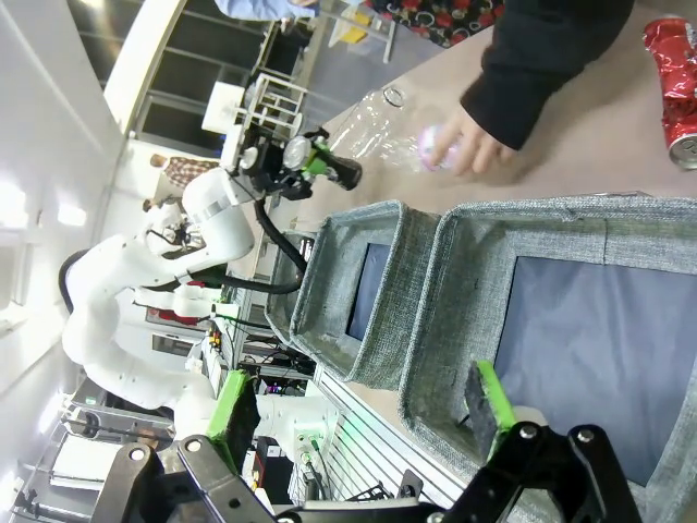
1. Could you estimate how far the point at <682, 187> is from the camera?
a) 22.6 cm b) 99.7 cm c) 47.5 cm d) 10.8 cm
a
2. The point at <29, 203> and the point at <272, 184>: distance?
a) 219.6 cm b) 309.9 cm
b
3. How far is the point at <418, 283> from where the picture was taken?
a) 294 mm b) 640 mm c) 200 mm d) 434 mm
d
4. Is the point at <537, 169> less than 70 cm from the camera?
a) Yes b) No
a
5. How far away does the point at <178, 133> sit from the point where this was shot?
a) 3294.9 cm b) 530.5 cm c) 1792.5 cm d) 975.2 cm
b
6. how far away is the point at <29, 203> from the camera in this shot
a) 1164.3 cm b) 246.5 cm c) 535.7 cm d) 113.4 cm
b
